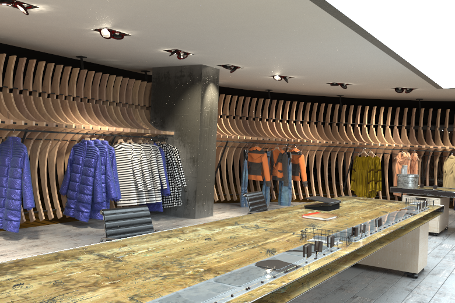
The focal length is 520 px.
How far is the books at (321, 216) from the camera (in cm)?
457.8
